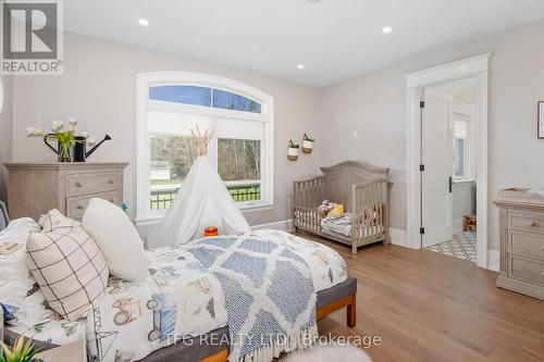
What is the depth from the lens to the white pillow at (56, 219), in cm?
140.7
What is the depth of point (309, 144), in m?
4.816
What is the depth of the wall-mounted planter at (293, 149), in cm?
464.8
